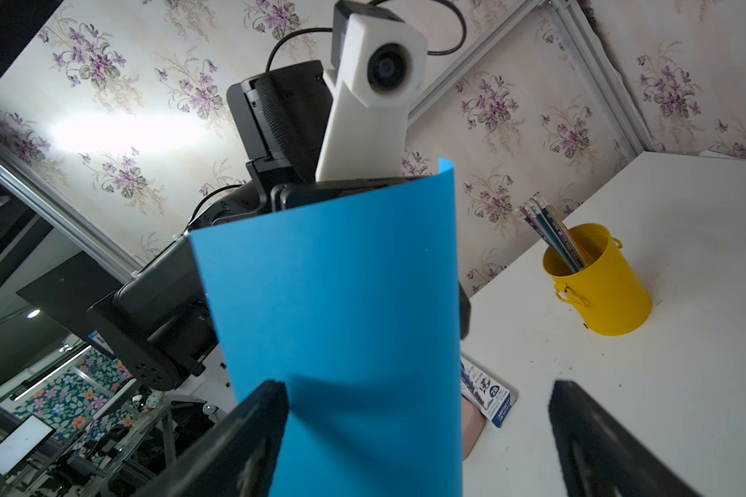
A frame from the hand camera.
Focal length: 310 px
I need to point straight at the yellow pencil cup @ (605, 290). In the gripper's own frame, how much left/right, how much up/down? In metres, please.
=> 0.242 metres right and 0.159 metres down
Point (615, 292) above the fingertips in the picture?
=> yes
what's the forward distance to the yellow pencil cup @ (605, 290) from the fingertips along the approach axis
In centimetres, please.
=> approx. 25.1 centimetres
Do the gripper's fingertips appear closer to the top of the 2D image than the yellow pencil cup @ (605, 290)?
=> no
